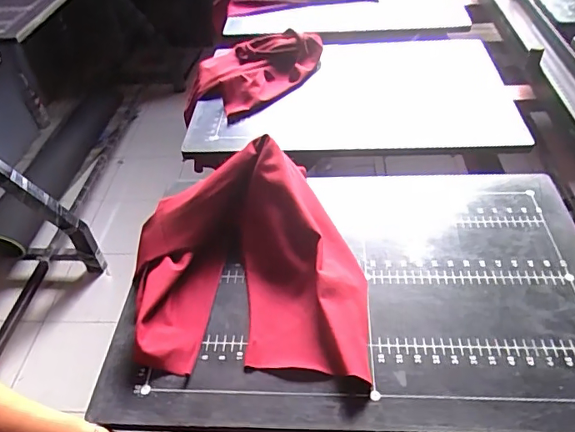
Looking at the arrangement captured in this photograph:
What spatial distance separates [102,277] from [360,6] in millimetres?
1378

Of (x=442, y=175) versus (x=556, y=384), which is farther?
(x=442, y=175)

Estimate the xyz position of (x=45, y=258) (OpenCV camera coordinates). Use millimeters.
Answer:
(-953, 169, 1903)

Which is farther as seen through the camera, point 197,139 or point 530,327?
point 197,139

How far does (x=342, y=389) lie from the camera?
51.6 cm

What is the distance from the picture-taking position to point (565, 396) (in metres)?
0.494

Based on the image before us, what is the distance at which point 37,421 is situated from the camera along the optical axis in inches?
17.64

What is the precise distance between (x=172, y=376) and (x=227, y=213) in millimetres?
224

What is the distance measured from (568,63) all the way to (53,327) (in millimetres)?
1788

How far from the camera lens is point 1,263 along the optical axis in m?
1.951

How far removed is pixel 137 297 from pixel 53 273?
150.4cm

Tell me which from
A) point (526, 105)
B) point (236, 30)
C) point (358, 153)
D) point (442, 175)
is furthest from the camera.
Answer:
point (236, 30)

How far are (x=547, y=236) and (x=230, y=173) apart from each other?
44.1 centimetres

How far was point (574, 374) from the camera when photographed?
0.513 metres

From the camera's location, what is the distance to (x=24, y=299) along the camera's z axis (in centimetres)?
186.6

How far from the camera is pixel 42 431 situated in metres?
0.448

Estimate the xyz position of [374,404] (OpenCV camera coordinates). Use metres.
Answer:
(0.090, 0.196, 0.501)

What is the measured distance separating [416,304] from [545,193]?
299 millimetres

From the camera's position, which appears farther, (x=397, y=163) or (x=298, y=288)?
(x=397, y=163)

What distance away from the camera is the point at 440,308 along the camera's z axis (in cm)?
58.0

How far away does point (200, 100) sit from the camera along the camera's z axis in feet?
3.319

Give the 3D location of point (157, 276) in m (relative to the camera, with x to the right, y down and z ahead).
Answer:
(-0.168, 0.078, 0.625)

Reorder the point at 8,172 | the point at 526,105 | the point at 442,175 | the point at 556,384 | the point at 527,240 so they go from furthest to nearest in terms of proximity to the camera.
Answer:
the point at 8,172 → the point at 526,105 → the point at 442,175 → the point at 527,240 → the point at 556,384
